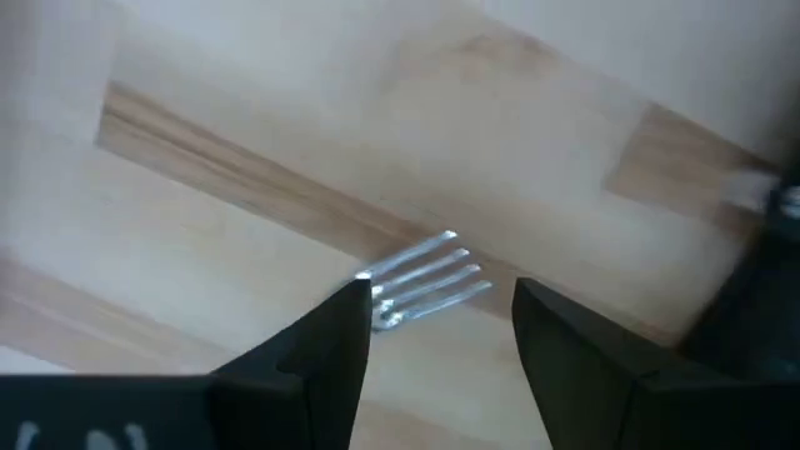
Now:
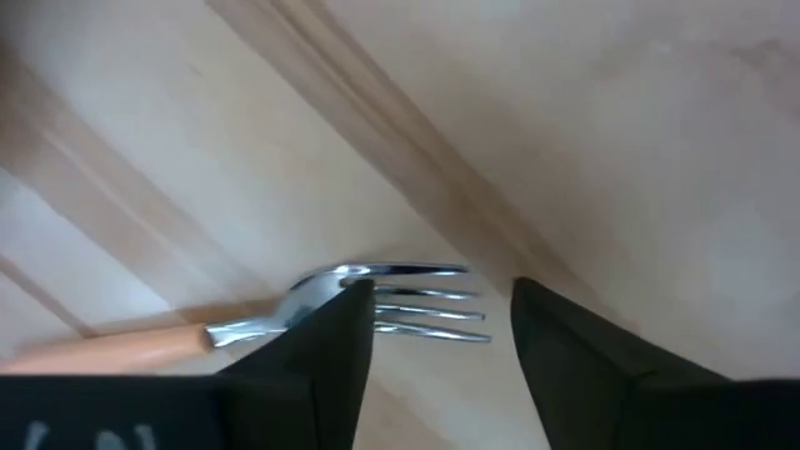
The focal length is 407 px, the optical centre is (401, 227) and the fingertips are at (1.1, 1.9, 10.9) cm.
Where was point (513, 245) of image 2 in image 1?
[387, 234]
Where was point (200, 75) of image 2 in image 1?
[112, 202]
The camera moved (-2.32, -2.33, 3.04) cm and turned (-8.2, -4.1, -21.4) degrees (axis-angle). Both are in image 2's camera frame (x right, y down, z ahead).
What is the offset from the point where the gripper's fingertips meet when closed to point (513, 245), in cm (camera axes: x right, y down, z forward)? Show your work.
Match in image 1: (387, 234)
Lens distortion: small
Without the rotation = (387, 234) rotated by (8.2, 4.1, 21.4) degrees = (425, 177)
Disparity in x = 425 − 513 = -88 px
Pixels from centre = 425 − 401 = 24 px
Depth = (focal length × move right − pixels from centre × move ahead) / disparity = (407 × (-2.32) − 24 × 3.04) / (-88) = (-944.24 − 72.96) / (-88) = -1017.2 / (-88) = 11.6 cm
Right of the camera = (x − centre x) × depth / focal length = (513 − 401) × 11.6 / 407 = 3.2 cm
Down from the camera = (y − centre y) × depth / focal length = (245 − 227) × 11.6 / 407 = 0.5 cm
Offset = (right, down, depth) − fingertips = (3.2, 0.5, 11.6) − (1.1, 1.9, 10.9) = (2.1, -1.4, 0.7) cm
Would closing now pinch that exact spot? maybe
